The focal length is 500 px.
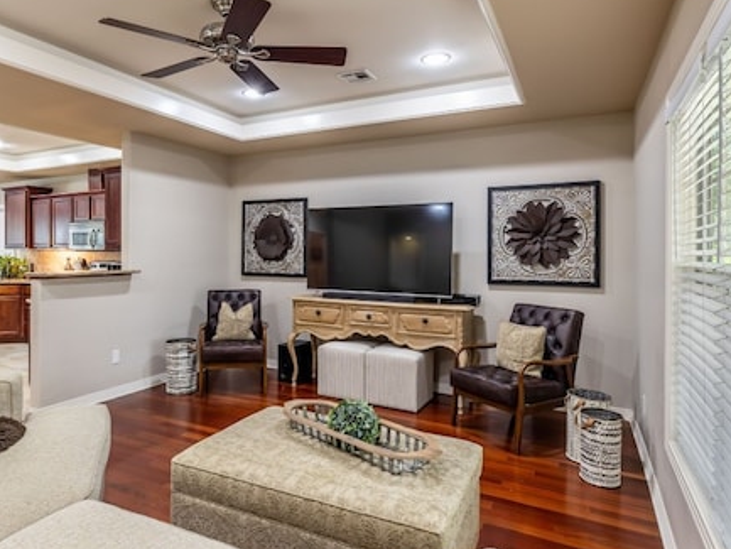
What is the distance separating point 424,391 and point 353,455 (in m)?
2.19

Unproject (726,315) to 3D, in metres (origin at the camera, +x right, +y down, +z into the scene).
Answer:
(1.02, 0.11, 1.56)

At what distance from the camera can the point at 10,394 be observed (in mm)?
2208

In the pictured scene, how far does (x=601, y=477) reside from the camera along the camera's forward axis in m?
2.96

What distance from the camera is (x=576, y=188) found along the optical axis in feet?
13.7

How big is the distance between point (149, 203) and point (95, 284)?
36.2 inches

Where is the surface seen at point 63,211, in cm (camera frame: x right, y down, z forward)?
(-426, -88, 653)

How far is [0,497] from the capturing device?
158cm

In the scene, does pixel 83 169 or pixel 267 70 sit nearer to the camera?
pixel 267 70

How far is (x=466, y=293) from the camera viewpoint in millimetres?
4587

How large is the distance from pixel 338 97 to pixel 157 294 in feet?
8.28

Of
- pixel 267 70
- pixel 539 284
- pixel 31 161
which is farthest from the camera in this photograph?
pixel 31 161

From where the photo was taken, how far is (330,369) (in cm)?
443

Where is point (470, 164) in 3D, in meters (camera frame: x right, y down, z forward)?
(0.91, -0.99, 4.55)

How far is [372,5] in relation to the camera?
268 centimetres

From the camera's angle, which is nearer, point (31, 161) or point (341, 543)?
point (341, 543)

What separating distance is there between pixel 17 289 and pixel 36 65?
476 centimetres

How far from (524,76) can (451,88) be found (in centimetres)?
90

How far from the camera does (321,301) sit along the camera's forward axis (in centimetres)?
461

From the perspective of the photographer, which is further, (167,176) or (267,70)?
(167,176)

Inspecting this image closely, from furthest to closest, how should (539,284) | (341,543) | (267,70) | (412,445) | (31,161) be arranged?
(31,161) → (539,284) → (267,70) → (412,445) → (341,543)

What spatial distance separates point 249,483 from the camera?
1.91 metres

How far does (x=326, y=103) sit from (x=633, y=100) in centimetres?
233
